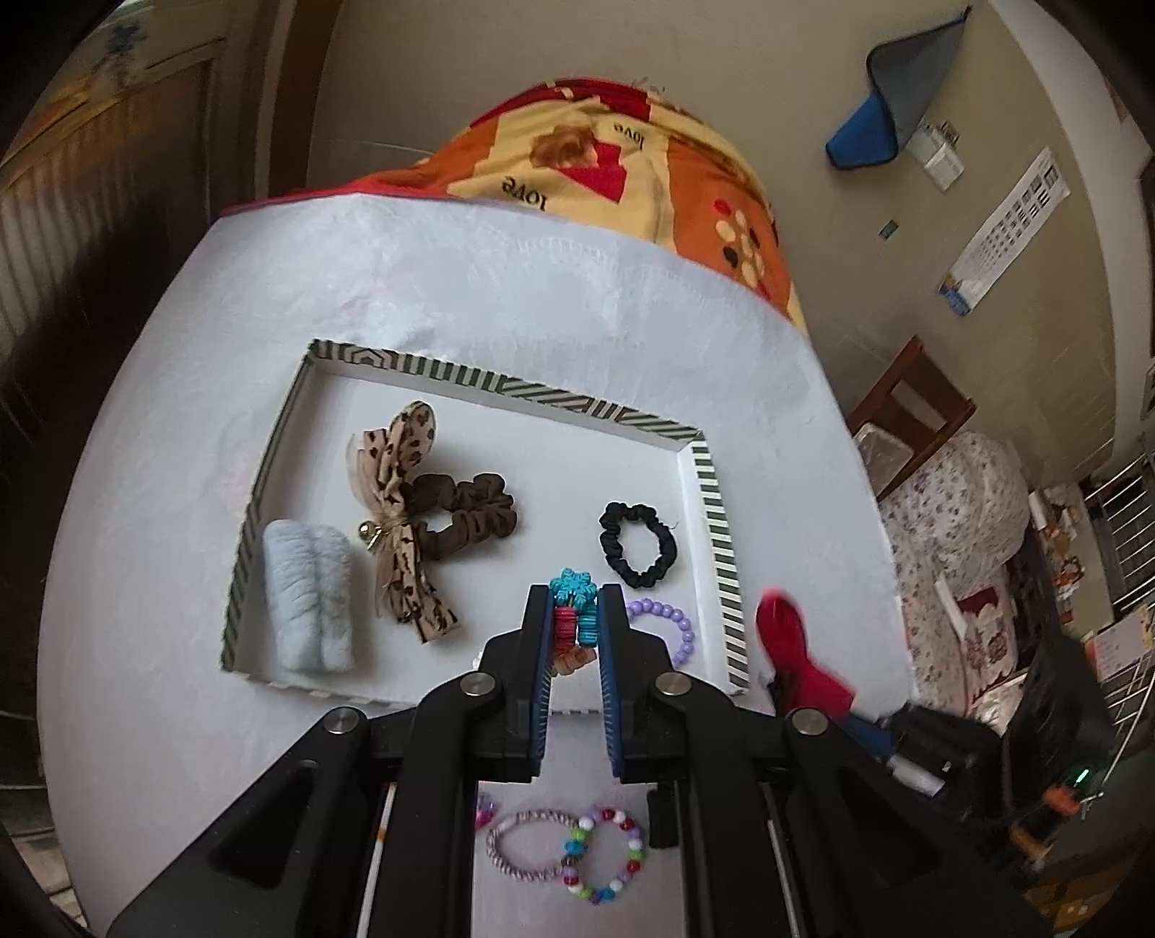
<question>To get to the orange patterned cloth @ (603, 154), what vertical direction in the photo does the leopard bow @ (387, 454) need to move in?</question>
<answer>up</answer>
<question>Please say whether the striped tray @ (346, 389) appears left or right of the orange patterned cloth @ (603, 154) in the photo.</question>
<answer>left</answer>
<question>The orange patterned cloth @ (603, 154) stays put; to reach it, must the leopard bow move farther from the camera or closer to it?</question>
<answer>farther</answer>
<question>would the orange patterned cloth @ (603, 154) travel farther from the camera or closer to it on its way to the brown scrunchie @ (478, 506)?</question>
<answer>closer</answer>
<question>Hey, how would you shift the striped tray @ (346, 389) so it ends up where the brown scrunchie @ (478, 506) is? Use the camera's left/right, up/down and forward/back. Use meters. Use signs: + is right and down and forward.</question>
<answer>[0.106, 0.084, -0.011]</answer>
